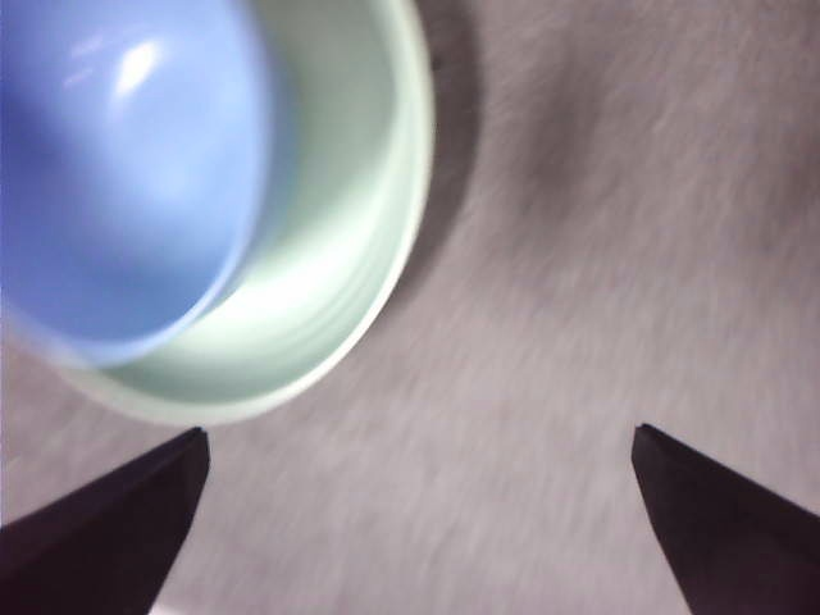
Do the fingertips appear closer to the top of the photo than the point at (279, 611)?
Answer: yes
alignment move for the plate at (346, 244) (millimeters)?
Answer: left by 29, up by 15
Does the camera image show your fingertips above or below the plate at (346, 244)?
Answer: below
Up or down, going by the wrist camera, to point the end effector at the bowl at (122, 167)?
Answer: up
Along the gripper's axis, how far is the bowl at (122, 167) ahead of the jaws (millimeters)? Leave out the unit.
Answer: 139
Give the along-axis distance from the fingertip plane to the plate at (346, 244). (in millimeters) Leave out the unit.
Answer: 109
